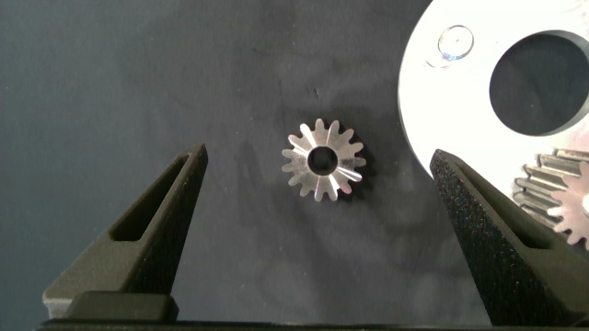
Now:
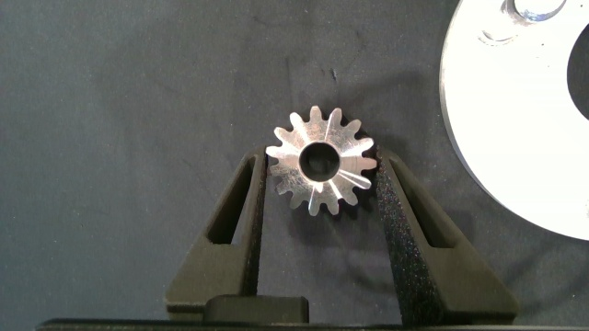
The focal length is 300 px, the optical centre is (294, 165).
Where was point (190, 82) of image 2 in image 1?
[203, 99]
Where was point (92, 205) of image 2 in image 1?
[123, 199]
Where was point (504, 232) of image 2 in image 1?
hidden
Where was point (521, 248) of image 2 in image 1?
hidden
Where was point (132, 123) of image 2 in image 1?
[156, 132]
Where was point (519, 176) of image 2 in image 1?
hidden
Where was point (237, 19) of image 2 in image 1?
[240, 50]
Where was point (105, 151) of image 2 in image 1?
[134, 155]
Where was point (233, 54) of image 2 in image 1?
[237, 77]
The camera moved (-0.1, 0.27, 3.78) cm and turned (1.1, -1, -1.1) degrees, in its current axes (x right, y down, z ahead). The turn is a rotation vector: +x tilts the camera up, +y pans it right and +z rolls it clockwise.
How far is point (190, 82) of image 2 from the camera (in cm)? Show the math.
Match in image 1: (203, 99)
Lens distortion: small
With the camera's turn undone = (203, 99) rotated by (-1.1, 1, 1.1) degrees = (210, 104)
Shift in y = 104 - 82 = 22 px
Pixels from centre = 104 - 165 = -61 px
Depth = (focal length · move down - pixels from centre · move ahead) / shift = (300 · 0.27 - (-61) · 3.78) / 22 = (81 - (-230.58)) / 22 = 311.58 / 22 = 14.2 cm
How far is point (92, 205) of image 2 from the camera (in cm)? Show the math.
Match in image 1: (123, 199)
Lens distortion: small
With the camera's turn undone = (123, 199) rotated by (-1.1, 1, 1.1) degrees = (129, 201)
Shift in x = 129 - 92 = 37 px
Pixels from centre = 129 - 294 = -165 px
Depth = (focal length · move right - pixels from centre · move ahead) / shift = (300 · (-0.1) - (-165) · 3.78) / 37 = (-30 - (-623.7)) / 37 = 593.7 / 37 = 16.0 cm
